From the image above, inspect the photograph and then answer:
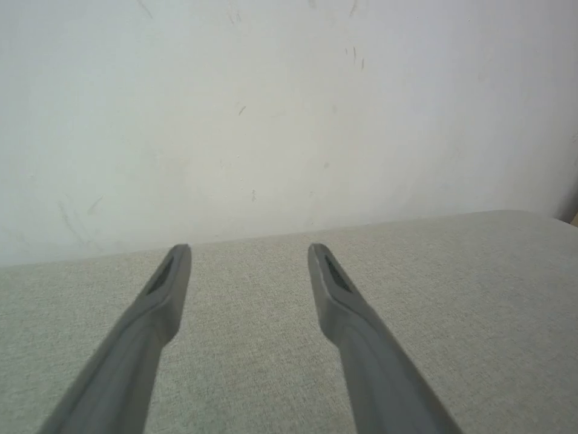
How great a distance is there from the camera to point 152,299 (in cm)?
7.5

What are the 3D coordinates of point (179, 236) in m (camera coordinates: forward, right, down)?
(0.453, -0.174, 0.030)

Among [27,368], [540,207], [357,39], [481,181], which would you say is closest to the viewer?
[27,368]

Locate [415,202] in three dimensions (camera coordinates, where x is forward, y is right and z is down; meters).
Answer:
(0.646, 0.262, -0.030)

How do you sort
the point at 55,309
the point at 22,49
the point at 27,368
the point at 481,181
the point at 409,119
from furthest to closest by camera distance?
the point at 481,181
the point at 409,119
the point at 22,49
the point at 55,309
the point at 27,368

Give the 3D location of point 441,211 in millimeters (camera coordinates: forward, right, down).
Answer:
(694, 338, -11)

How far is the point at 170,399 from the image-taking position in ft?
0.482

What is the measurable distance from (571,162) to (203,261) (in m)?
1.051

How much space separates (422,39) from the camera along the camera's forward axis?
0.471 meters

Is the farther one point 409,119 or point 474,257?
point 409,119

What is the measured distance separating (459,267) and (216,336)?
0.848 feet

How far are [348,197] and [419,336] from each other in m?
0.369

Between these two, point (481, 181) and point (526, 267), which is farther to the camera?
point (481, 181)

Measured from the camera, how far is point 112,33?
1.000 ft

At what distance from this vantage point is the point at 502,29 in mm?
524

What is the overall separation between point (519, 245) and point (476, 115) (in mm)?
314

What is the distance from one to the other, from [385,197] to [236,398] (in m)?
0.515

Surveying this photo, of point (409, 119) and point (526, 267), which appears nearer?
point (526, 267)

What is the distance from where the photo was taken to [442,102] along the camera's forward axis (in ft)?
1.794

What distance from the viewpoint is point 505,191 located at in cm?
77.3

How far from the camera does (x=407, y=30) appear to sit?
45.3 centimetres

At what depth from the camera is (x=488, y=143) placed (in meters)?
0.653

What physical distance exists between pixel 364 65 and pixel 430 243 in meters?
0.273
